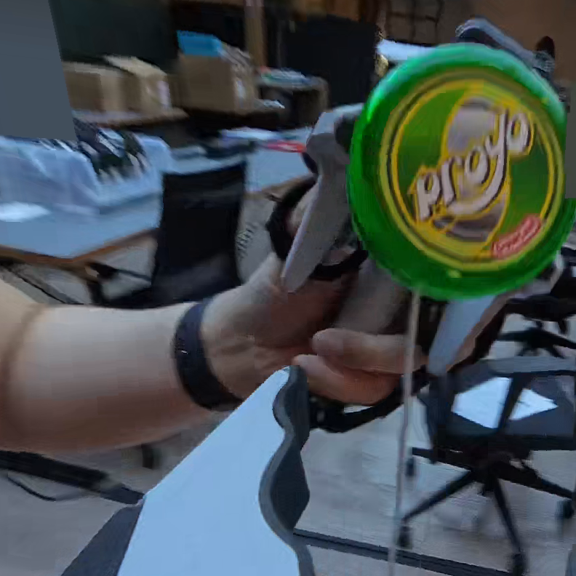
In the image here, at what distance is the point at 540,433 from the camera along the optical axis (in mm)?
1498

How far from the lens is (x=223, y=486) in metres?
0.096

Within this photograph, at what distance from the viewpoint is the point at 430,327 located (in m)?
0.235

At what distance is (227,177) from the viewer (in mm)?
2168

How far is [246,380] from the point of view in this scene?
0.321 m

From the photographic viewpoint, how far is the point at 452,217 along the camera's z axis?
0.450 feet

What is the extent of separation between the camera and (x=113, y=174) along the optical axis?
2249mm
